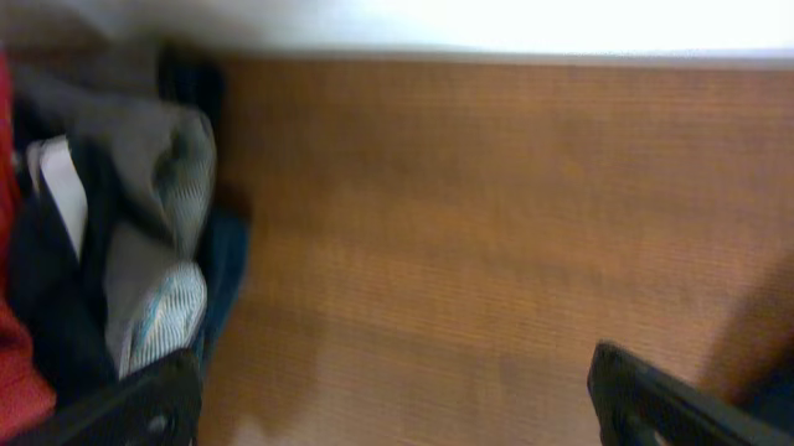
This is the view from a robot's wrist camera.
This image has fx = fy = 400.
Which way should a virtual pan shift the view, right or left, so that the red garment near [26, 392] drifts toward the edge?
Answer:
right
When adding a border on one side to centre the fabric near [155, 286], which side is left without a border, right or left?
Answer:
right
